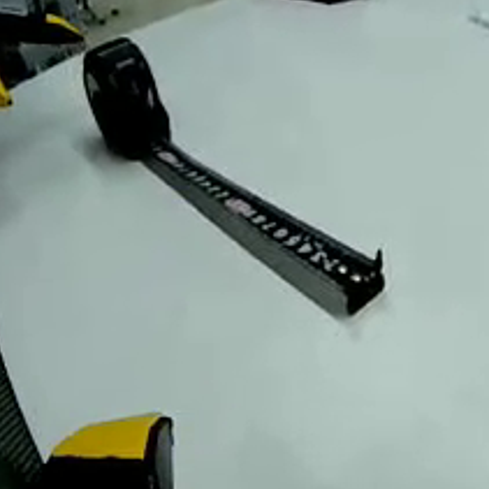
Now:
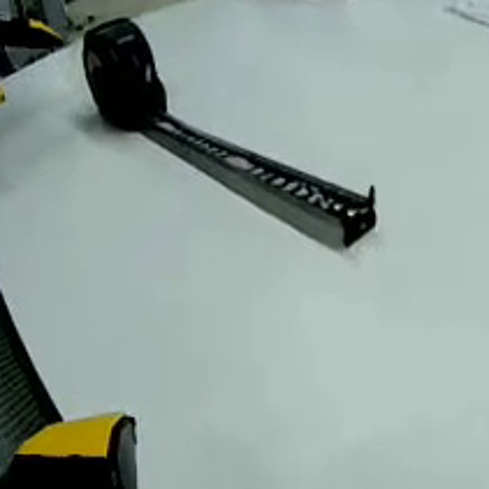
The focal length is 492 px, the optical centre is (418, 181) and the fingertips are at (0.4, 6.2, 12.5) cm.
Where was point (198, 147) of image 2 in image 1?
[199, 184]
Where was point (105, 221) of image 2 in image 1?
[102, 265]
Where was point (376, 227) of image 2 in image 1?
[383, 293]
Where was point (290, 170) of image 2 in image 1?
[294, 220]
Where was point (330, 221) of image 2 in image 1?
[333, 286]
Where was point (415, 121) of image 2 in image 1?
[431, 156]
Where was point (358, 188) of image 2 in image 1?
[365, 250]
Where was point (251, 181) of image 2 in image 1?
[252, 230]
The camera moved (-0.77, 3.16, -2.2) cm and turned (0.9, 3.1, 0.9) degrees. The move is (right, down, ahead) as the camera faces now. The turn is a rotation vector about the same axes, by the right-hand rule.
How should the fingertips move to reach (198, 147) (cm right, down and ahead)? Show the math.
In image 1: (199, 184)
Lens distortion: significant, but it mostly cancels in the depth
Without the rotation = (199, 184) rotated by (-0.9, -3.1, -0.9) degrees = (166, 196)
Parallax in y = 196 - 147 = 49 px
Pixels from centre = 196 - 181 = 15 px
Depth = (focal length × move down - pixels from centre × move ahead) / parallax = (492 × 3.16 - 15 × (-2.2)) / 49 = (1554.72 - (-33)) / 49 = 1587.72 / 49 = 32.4 cm
Right of the camera ≈ -15.7 cm
Down from the camera ≈ -2.4 cm
From the fingertips = (right, down, depth) - fingertips = (-15.7, -2.4, 32.4) - (0.4, 6.2, 12.5) = (-16.1, -8.6, 19.9) cm
Would the fingertips close on that exact spot? no
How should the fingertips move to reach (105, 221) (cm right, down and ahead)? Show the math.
In image 1: (102, 265)
Lens distortion: too large to triangulate
Depth by eye ≈ 25.6 cm
Right of the camera ≈ -19.1 cm
Down from the camera ≈ 2.4 cm
From the fingertips = (right, down, depth) - fingertips = (-19.1, 2.4, 25.6) - (0.4, 6.2, 12.5) = (-19.5, -3.8, 13.1) cm
Would the fingertips close on that exact spot? no
